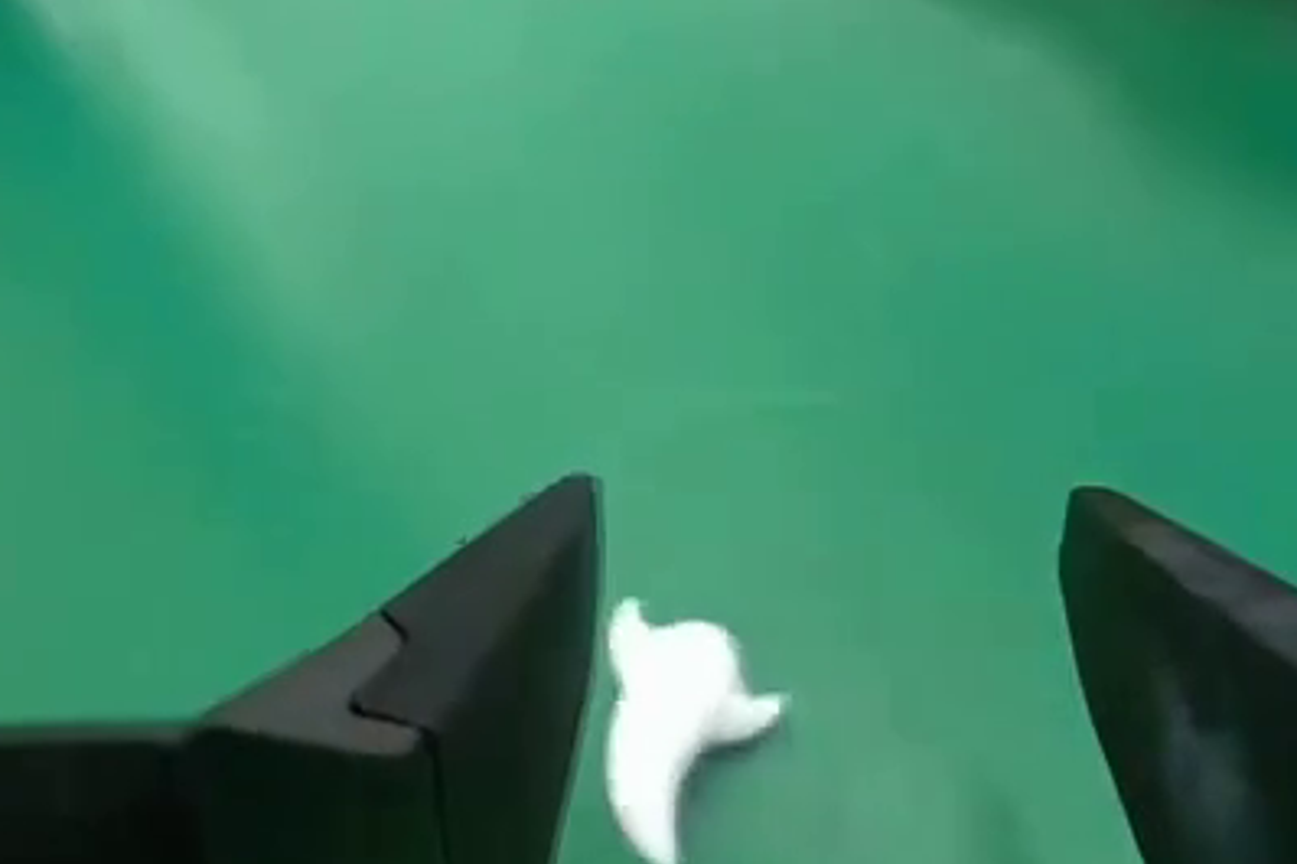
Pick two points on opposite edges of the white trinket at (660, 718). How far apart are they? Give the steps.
Actual span ≈ 3.0 cm
Edge pixels: (608, 797), (723, 627)
Span in the image = √((723 - 608)² + (797 - 627)²) = 205 px
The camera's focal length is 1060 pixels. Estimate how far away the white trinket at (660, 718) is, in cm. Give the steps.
Depth = focal length · actual span / span in the image = 1060 · 3.0 / 205 = 15.5 cm
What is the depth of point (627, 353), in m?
0.207
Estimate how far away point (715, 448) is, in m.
0.191
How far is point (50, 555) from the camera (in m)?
0.189
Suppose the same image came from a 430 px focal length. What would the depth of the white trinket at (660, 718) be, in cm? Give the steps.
Depth = focal length · actual span / span in the image = 430 · 3.0 / 205 = 6.3 cm
